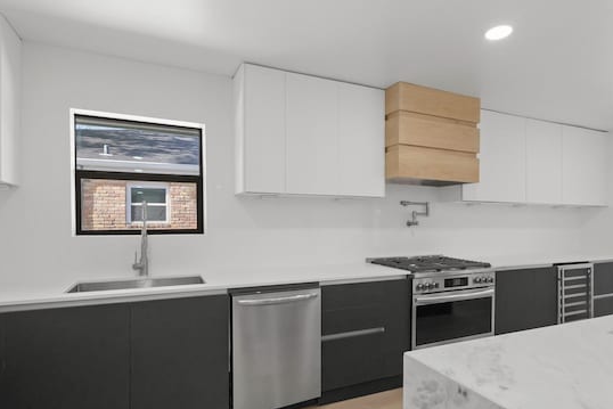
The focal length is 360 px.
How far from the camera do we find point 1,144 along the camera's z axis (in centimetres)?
193

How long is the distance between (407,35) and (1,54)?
228 cm

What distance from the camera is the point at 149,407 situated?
6.23 ft

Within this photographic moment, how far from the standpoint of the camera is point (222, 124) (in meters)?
2.76

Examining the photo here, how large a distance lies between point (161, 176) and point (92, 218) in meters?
0.53

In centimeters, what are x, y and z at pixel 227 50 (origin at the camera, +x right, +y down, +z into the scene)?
(-52, -101, 237)

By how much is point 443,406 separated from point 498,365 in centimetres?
19

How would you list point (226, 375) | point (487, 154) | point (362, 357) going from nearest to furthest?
point (226, 375) < point (362, 357) < point (487, 154)

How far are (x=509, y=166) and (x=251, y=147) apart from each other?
2657mm

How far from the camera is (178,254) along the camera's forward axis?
2592 mm

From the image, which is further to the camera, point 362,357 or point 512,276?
point 512,276

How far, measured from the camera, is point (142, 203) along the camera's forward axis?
2450 mm

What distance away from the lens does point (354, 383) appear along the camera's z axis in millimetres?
2411

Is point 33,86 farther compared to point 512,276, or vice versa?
point 512,276

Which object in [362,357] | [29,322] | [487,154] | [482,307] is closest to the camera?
[29,322]

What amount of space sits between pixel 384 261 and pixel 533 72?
1.83 m

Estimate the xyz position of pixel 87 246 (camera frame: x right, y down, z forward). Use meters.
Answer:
(-1.46, 0.28, 2.37)

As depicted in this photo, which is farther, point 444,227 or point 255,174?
point 444,227

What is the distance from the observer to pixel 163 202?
2.66 meters

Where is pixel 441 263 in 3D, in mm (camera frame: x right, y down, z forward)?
(1130, 499, 2960)

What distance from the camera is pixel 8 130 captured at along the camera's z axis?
2026 millimetres

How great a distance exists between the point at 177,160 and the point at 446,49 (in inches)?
80.4

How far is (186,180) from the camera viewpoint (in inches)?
106
